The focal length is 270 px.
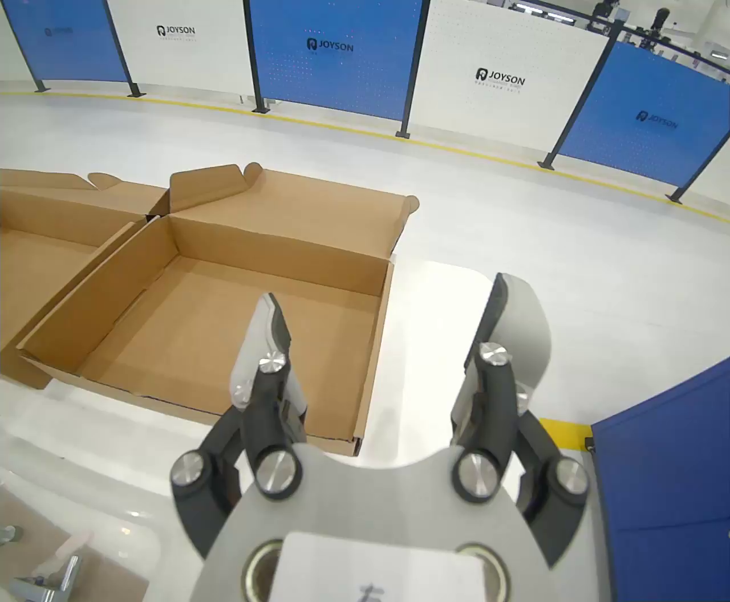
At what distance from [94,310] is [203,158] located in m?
2.428

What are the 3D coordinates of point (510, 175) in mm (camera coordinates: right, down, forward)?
(1248, -1065, 2544)

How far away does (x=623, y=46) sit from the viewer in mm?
1984

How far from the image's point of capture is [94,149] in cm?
208.7

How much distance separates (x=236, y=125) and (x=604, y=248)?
3.422m

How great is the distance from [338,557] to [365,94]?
3.247 meters

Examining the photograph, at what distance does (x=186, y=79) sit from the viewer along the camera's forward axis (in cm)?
270.4

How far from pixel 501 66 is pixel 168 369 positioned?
10.274 feet

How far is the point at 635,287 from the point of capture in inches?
64.95

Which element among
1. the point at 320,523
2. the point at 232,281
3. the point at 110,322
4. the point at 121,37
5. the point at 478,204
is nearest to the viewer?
the point at 320,523

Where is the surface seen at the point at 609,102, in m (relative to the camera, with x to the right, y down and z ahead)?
(2.047, -1.648, 2.287)

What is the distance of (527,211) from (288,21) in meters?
2.648

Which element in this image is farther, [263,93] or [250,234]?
[263,93]

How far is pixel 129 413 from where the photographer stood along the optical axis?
0.849 feet

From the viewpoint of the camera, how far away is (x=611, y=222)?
2.169m

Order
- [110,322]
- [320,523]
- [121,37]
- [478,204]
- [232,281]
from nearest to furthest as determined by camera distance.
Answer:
[320,523], [110,322], [232,281], [478,204], [121,37]

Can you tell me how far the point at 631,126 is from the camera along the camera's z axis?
2.379m

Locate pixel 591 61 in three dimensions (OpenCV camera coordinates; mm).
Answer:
(1784, -1910, 2143)

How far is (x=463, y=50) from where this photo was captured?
2247 mm

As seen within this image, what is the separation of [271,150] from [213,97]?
1.361 m

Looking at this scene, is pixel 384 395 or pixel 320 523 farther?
pixel 384 395

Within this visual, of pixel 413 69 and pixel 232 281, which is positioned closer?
pixel 232 281

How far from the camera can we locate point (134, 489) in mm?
217
